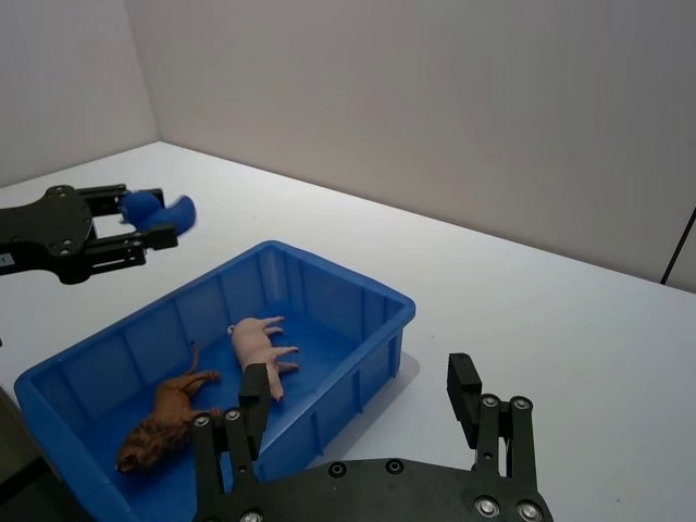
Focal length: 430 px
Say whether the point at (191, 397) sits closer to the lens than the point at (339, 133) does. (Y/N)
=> Y
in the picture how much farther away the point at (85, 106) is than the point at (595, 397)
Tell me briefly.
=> The point at (85, 106) is farther by 457 millimeters.
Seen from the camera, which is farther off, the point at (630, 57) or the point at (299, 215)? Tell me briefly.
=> The point at (299, 215) is the more distant one.
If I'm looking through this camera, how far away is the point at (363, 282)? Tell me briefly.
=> Maybe 371 millimeters.
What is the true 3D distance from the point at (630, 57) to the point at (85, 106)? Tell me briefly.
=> Roughly 869 millimeters.
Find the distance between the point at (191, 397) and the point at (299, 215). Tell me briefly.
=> I'd say 335 millimeters.
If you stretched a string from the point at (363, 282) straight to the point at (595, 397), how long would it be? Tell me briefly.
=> My estimate is 212 millimeters.
